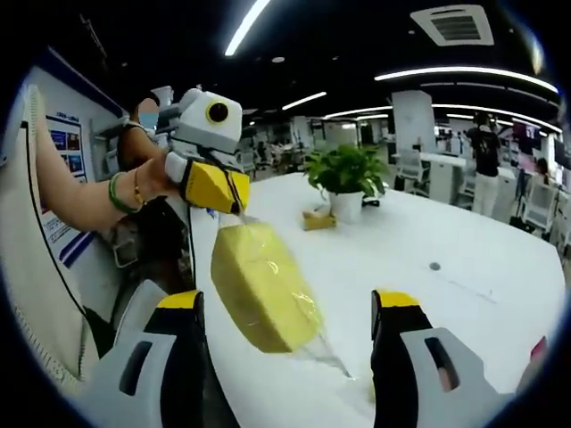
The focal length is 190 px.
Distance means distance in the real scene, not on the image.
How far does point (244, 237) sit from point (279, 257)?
2.3 cm

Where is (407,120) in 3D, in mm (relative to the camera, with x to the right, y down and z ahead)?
(3250, -2440, 3911)

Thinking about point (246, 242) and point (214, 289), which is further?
point (214, 289)

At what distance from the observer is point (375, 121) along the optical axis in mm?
4623

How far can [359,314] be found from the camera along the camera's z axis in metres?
0.34

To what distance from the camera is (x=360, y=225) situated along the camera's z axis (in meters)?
0.73

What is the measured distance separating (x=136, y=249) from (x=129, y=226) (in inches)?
10.14

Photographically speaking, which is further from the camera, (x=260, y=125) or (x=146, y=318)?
(x=260, y=125)

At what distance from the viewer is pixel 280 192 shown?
1.36 m

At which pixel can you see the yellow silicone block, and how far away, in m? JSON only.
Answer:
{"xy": [263, 286], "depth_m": 0.093}

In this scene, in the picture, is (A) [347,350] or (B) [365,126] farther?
(B) [365,126]

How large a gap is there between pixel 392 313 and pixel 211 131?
22.2 centimetres

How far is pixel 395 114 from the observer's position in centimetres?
407.3

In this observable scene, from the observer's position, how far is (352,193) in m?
0.71

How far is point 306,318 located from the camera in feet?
0.31

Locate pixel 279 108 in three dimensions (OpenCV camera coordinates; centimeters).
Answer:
(-21.9, -314.9, 517.8)

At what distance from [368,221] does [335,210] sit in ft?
0.50

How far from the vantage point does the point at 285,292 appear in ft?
0.32
